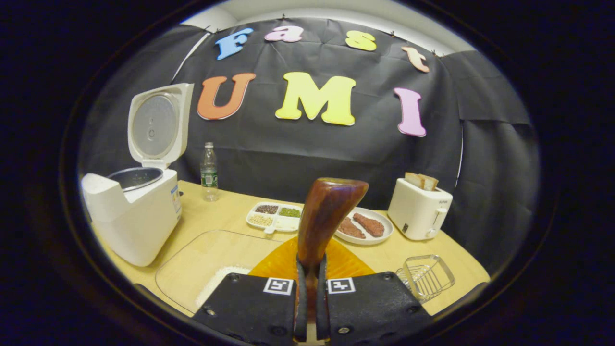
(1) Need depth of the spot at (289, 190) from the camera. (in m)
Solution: About 0.679 m.
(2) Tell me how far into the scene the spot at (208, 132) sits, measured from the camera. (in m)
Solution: About 0.618 m.
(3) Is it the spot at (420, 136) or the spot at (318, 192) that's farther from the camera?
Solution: The spot at (420, 136).
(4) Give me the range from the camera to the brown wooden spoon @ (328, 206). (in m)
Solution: About 0.076 m.
